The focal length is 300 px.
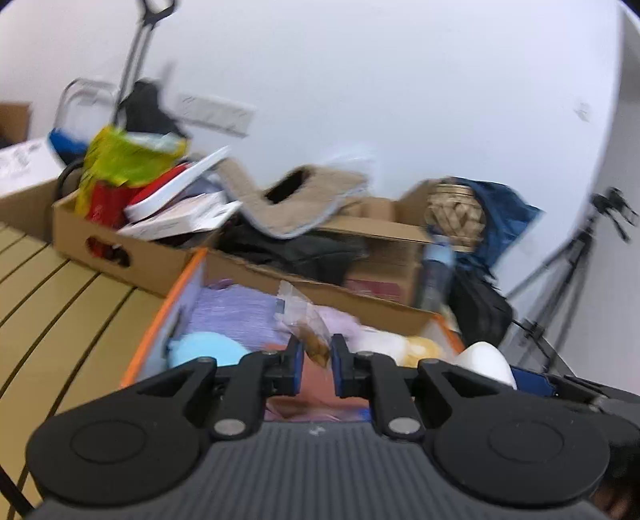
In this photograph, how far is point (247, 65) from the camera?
2.359ft

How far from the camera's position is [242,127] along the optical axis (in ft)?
2.634

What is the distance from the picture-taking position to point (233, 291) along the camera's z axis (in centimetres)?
34.6

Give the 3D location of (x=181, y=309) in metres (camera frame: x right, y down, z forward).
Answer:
(-0.131, 0.041, 0.264)

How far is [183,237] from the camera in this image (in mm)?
319

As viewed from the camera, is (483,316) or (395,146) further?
(395,146)

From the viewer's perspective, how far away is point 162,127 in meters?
0.587

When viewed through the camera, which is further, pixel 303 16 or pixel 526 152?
pixel 526 152

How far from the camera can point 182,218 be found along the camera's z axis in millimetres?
303

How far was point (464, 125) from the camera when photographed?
32.30 inches

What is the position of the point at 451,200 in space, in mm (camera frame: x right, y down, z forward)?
(384, -191, 786)

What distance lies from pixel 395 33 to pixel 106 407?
1.026 metres

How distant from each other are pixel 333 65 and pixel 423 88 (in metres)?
0.287

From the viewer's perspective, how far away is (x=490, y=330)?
17.52 inches

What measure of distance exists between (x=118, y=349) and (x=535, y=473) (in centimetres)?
31.8

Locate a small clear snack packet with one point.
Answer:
(305, 320)

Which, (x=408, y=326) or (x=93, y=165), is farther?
(x=408, y=326)

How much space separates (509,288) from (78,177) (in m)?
1.488
